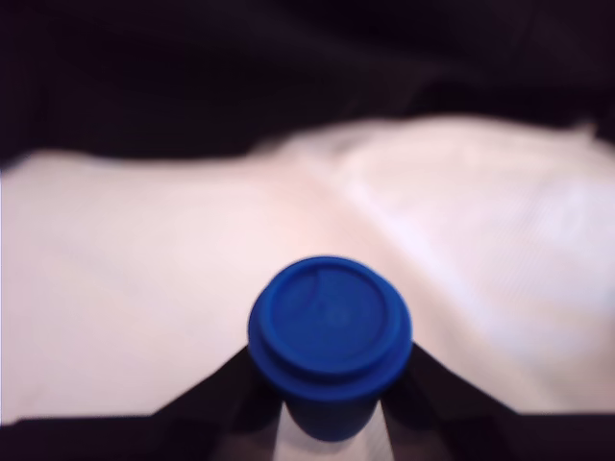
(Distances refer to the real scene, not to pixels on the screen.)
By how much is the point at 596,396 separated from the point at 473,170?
147 millimetres

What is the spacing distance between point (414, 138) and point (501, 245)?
0.322 ft

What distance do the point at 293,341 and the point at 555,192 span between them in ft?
0.799

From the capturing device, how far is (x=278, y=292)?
88 mm

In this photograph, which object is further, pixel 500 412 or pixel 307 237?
pixel 307 237

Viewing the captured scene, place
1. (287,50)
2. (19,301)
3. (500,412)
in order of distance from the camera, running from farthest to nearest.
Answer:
(287,50) > (19,301) > (500,412)

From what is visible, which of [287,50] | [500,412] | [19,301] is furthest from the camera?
[287,50]

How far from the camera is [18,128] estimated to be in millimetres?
239

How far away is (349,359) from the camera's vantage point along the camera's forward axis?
0.078 metres

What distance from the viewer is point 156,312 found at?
181mm

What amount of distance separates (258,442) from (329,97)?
219mm

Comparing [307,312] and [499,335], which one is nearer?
[307,312]

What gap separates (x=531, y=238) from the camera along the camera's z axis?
0.766 ft

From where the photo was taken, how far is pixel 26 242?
20.3 cm

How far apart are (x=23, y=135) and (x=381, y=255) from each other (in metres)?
0.208

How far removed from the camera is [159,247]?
0.210 metres

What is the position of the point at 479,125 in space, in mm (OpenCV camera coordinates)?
(117, -72, 304)

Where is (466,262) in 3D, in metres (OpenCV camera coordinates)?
(0.077, 0.017, 0.216)

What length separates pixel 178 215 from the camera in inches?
9.05

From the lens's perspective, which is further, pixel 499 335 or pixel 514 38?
pixel 514 38

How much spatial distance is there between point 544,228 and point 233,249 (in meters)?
0.169

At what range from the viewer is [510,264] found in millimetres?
217

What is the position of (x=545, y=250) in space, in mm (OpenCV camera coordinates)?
(122, 11, 227)
